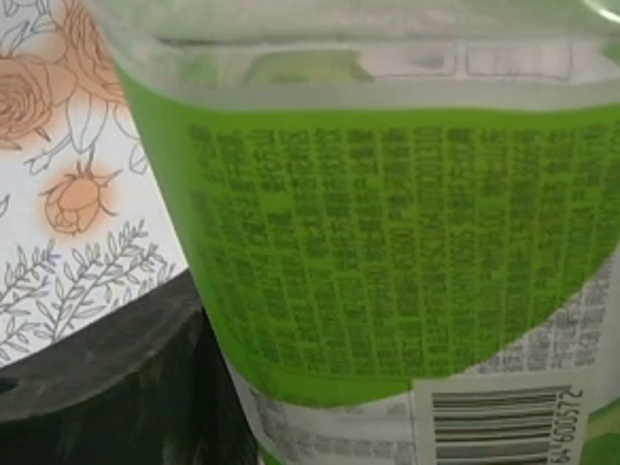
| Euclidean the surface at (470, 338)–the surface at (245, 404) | 1.3 inches. |
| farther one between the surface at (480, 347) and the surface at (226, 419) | The surface at (226, 419). |
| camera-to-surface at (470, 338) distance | 3.1 inches. |
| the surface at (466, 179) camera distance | 2.5 inches. |
